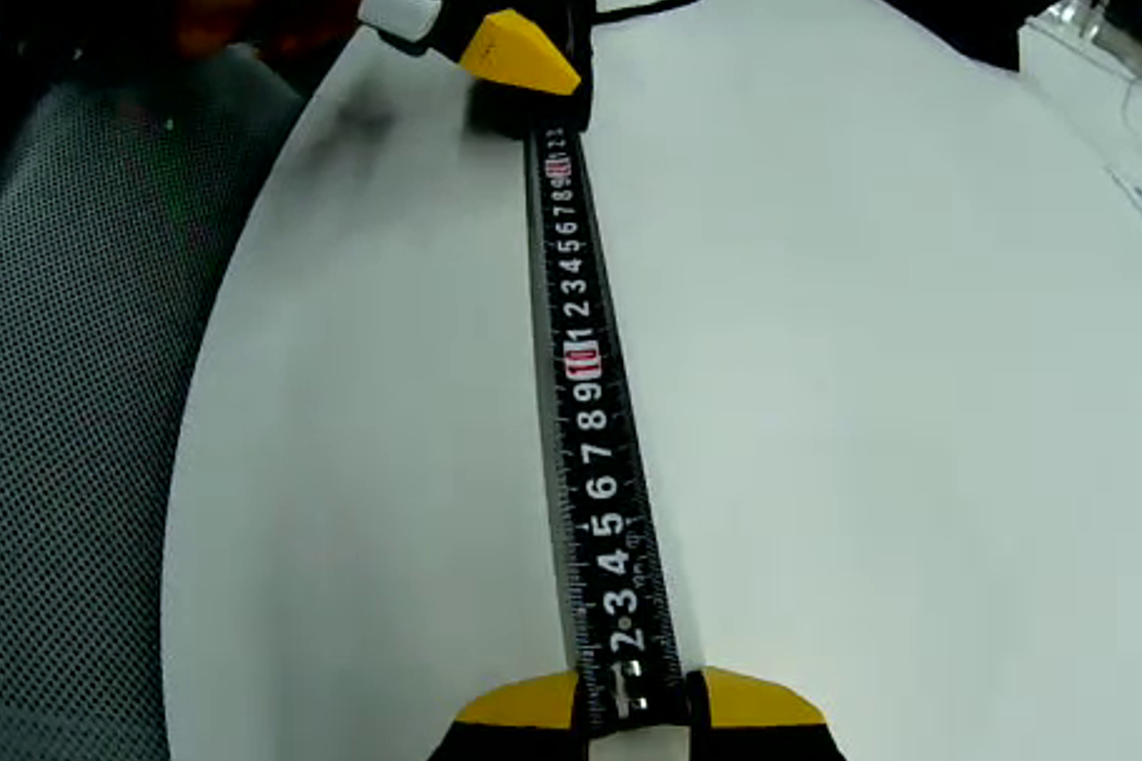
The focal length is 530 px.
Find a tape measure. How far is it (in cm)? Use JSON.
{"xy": [612, 574], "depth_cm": 12.2}
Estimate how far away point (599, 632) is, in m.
0.11
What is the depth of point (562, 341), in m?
0.16
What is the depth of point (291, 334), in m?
0.17
